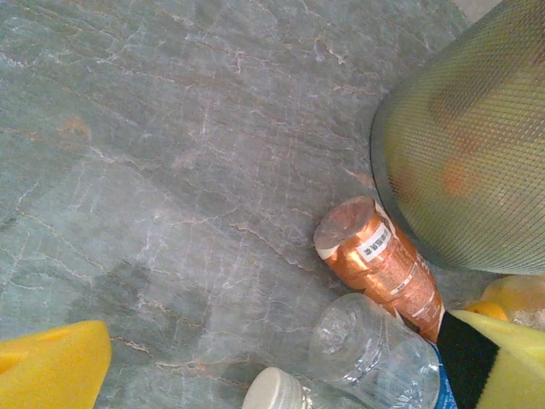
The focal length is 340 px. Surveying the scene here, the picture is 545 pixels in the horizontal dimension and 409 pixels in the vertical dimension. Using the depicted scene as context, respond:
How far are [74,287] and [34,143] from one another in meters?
0.10

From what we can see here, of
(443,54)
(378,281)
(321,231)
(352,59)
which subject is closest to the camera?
(378,281)

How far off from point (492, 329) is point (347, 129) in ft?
0.85

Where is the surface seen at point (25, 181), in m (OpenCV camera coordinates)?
(-0.151, -0.015, 0.206)

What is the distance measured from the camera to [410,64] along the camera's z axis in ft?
1.22

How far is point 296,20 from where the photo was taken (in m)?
0.32

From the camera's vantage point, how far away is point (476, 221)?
0.819ft

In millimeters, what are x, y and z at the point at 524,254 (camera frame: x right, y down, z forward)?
(183, 35, 238)

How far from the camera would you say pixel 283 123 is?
0.29m

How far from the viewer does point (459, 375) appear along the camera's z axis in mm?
85

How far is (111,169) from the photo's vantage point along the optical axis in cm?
22.8

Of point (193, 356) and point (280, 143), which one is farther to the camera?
point (280, 143)

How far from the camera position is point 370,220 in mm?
226

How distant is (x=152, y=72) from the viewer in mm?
253

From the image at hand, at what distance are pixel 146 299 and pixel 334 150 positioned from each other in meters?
0.20

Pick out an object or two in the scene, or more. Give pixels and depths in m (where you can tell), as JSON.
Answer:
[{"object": "see-through bottle", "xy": [365, 354]}, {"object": "white cap", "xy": [272, 391], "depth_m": 0.200}]

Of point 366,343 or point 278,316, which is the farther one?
point 278,316

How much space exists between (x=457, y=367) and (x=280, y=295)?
6.98 inches
